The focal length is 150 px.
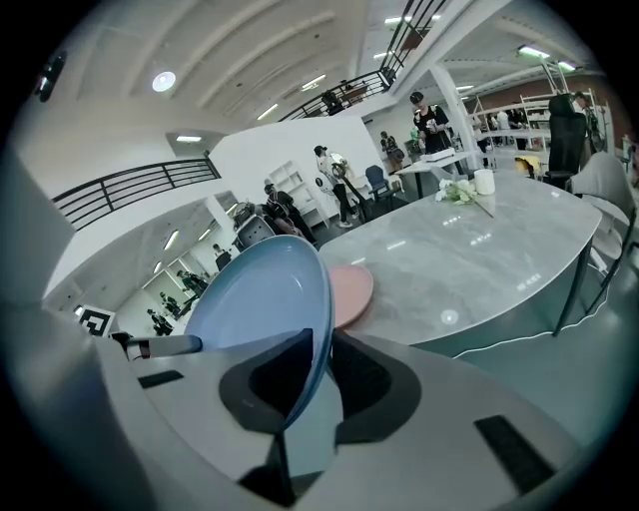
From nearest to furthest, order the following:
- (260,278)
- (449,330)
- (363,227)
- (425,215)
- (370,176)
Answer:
(260,278) → (449,330) → (425,215) → (363,227) → (370,176)

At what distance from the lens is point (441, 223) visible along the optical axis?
0.455 m

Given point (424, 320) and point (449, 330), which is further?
point (424, 320)

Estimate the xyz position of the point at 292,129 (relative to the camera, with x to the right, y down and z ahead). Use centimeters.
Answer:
(-73.8, -308.0, 294.6)

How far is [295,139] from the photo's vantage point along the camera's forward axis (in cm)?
305.3

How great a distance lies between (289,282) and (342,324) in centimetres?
25.8

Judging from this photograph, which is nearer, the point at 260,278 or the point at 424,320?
the point at 260,278

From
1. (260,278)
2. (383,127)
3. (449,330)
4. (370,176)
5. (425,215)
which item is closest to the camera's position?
(260,278)

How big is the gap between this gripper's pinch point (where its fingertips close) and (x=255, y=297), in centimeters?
9.8

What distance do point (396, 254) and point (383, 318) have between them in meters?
0.242

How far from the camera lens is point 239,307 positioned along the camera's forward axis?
171mm

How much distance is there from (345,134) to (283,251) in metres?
4.071

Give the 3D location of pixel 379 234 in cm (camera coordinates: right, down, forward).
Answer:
(25.0, -10.1, 63.0)

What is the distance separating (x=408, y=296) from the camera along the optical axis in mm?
326

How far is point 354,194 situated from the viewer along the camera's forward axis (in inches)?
60.10

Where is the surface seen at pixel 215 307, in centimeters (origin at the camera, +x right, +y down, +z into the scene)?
(-14.6, 6.9, 17.4)

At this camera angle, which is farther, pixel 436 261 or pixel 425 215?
pixel 425 215

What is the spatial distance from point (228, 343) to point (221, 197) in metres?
4.864

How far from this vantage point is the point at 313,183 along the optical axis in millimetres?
3521

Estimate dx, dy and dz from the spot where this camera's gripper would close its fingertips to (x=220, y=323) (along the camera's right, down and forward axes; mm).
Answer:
(-124, 32, 55)

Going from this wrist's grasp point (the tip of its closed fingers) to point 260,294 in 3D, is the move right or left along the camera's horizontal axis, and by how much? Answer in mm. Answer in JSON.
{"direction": "left", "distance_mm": 67}

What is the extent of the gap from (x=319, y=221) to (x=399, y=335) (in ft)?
13.229

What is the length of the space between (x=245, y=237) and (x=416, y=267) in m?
1.388

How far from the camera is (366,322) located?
33.4cm

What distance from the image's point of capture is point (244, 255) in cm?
19.5

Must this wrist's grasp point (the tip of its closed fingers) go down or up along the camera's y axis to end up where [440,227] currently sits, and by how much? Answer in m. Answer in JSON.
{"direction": "up", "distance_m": 0.159}

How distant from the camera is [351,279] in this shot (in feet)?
1.543
